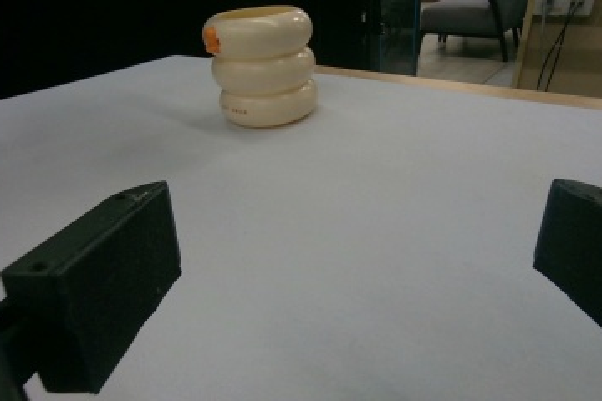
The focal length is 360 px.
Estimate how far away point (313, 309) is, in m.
0.174
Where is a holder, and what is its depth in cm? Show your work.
Position in the image: (265, 65)
Opposite edges: (212, 71), (314, 62)
Size in the image = √((314 - 212)² + (71 - 62)²) = 102 px
Physical size ≈ 9.6 cm
Depth = focal length · physical size / size in the image = 360 · 9.6 / 102 = 33.9 cm
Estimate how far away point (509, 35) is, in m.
3.451
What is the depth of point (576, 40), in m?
1.242
